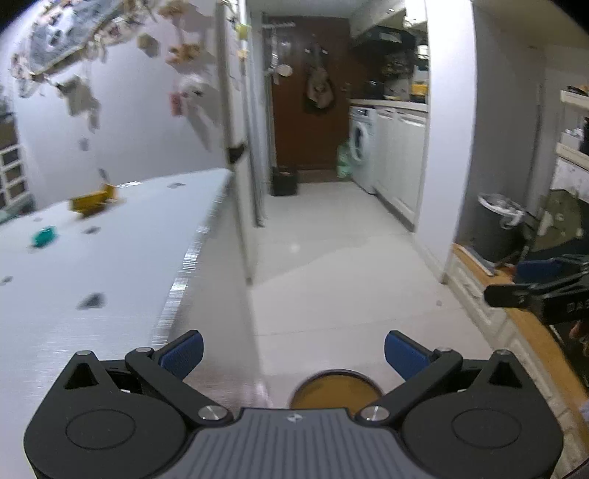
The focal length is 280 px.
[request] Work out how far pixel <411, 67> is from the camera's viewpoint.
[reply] 190.3 centimetres.
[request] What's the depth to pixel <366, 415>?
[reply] 6.0 centimetres.
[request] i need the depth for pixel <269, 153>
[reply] 276.3 centimetres.
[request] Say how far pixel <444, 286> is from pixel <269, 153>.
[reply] 222.7 centimetres.
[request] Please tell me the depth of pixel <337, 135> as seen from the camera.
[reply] 289.0 centimetres.
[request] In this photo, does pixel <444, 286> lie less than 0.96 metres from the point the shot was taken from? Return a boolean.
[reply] False
